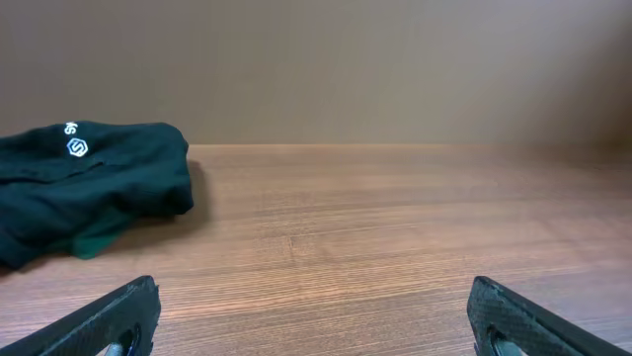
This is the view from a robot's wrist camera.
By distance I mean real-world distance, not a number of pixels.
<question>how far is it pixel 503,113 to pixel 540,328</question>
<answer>approx. 770 mm</answer>
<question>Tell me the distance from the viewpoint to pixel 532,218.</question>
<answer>approx. 476 mm</answer>
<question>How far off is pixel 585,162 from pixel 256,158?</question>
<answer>approx. 709 mm</answer>
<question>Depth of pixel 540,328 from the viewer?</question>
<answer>approx. 66 mm</answer>
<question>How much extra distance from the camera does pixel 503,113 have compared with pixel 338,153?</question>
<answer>approx. 107 mm</answer>
